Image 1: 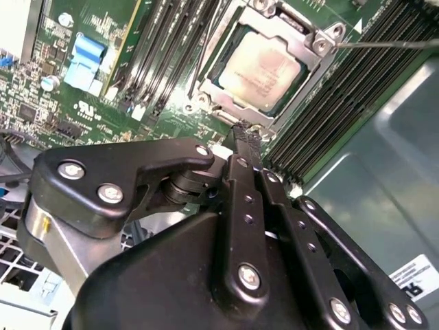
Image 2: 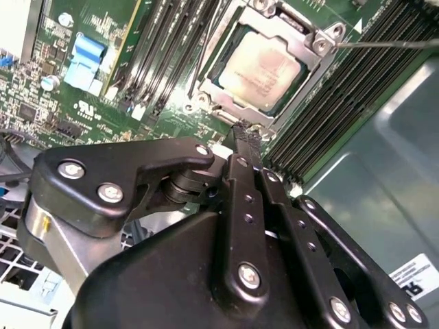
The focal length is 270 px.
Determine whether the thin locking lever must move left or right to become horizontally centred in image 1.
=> left
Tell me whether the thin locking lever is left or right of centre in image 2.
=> right
